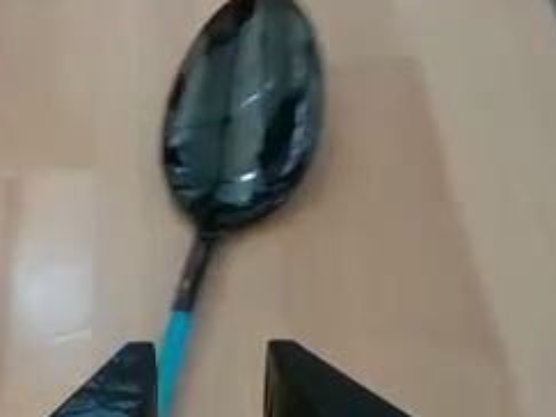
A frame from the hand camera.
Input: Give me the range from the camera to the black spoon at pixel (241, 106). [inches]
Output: 7.4 in
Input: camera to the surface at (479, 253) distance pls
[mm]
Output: 192 mm
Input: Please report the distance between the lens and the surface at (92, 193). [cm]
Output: 19.8 cm
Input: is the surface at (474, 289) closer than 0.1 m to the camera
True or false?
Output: false
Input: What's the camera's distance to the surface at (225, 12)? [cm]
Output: 20.1 cm
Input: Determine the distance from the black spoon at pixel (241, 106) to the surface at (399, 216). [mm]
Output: 49 mm
